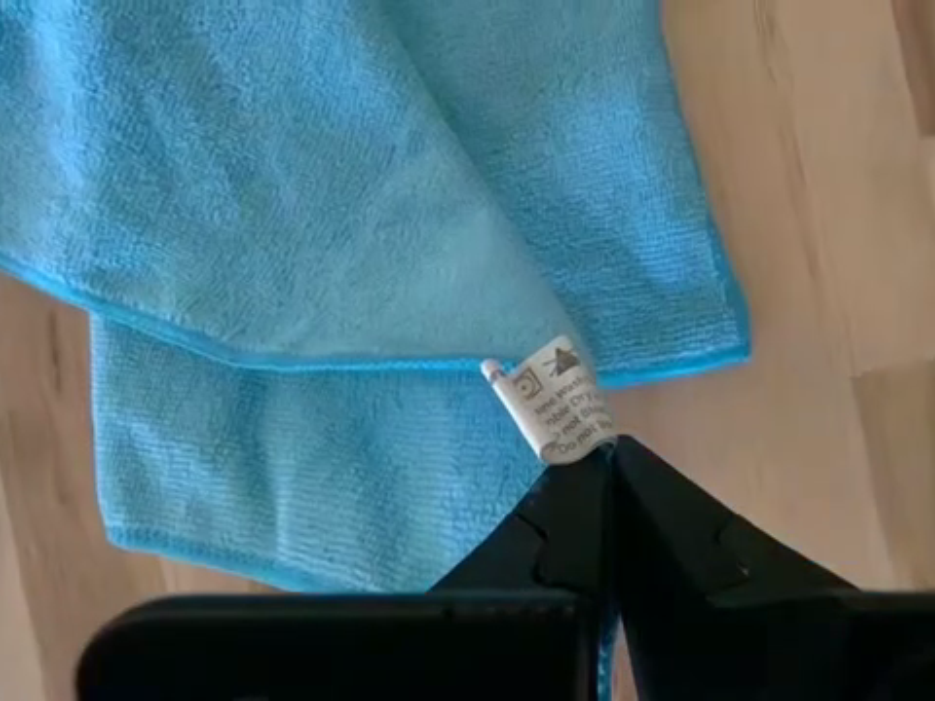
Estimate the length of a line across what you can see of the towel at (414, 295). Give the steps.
True span ≈ 20.9 cm
Endpoints: (55, 295), (739, 295)
Span in the image = 739 - 55 = 684 px
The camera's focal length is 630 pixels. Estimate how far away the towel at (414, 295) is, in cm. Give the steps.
Depth = focal length · true span / span in the image = 630 · 20.9 / 684 = 19.2 cm
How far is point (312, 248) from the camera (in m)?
0.191
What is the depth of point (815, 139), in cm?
20.1
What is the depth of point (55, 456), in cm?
19.7
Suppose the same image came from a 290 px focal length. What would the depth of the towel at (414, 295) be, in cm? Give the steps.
Depth = focal length · true span / span in the image = 290 · 20.9 / 684 = 8.9 cm
